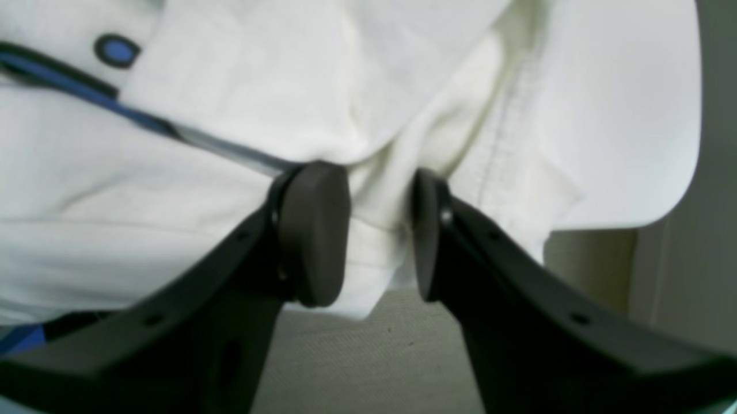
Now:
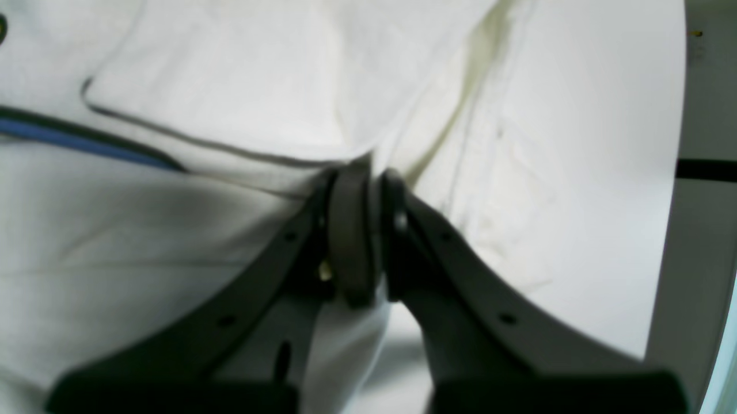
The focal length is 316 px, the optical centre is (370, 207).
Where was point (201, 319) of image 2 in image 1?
on the gripper
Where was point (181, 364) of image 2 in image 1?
on the gripper
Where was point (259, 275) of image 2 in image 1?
on the gripper
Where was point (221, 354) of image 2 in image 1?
on the gripper
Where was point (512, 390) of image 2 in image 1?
on the gripper
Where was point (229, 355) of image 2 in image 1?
on the gripper
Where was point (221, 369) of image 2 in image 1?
on the gripper
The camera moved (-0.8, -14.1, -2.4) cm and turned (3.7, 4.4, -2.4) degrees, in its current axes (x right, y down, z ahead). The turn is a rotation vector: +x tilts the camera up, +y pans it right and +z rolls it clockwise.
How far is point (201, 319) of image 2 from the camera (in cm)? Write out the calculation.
Match in image 1: it moves with the camera, so can't triangulate
Depth by eye ~ 5.7 cm
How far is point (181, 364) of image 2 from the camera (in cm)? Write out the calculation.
Match in image 1: it moves with the camera, so can't triangulate
Depth by eye ~ 4.8 cm
